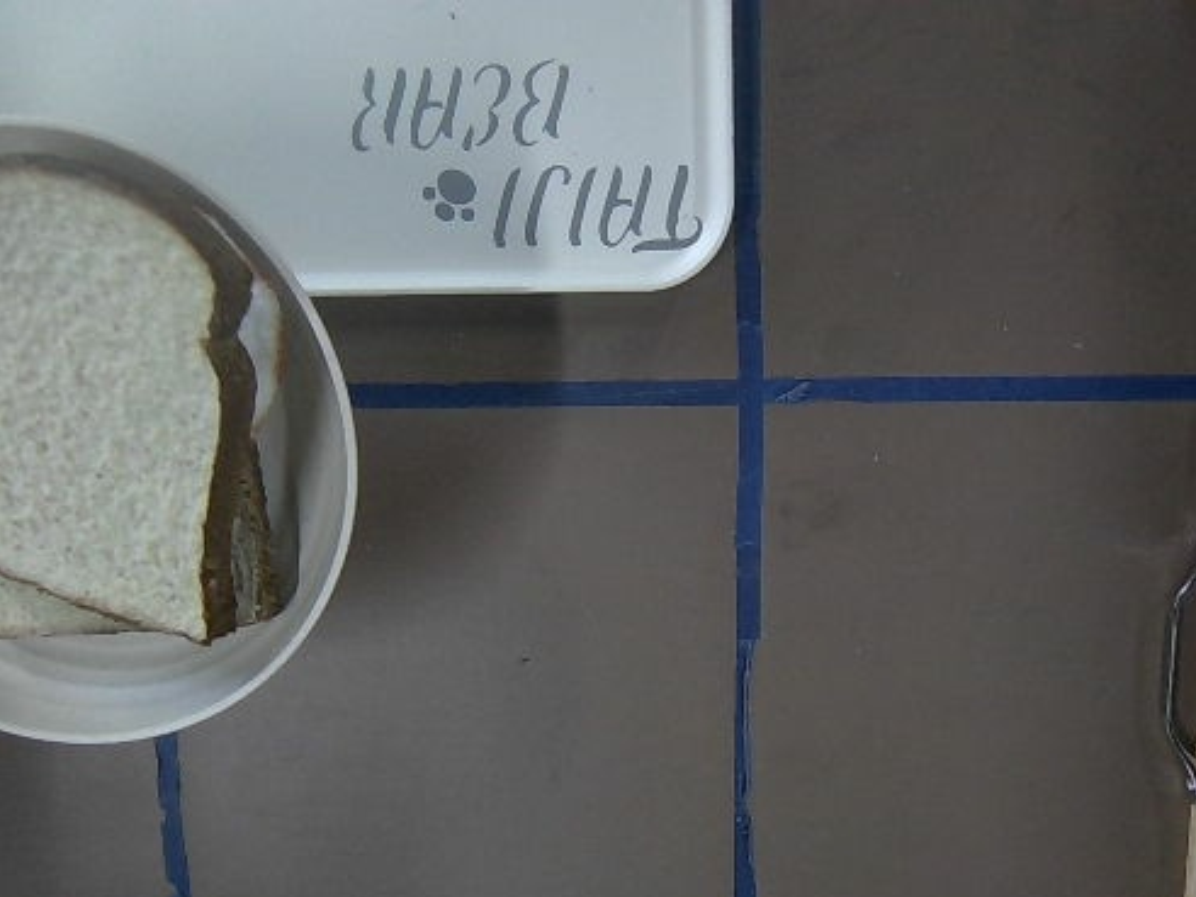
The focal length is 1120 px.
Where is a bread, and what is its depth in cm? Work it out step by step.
Position in the image: (83, 363)
Edges: (96, 176), (96, 611)
Apparent size = 611 - 176 = 435 px
Actual size: about 12.6 cm
Distance = focal length * actual size / apparent size = 1120 * 12.6 / 435 = 32.4 cm
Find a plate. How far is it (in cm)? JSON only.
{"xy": [127, 686], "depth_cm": 37.2}
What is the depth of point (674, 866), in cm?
48.4
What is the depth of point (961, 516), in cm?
45.8
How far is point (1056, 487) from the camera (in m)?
0.46
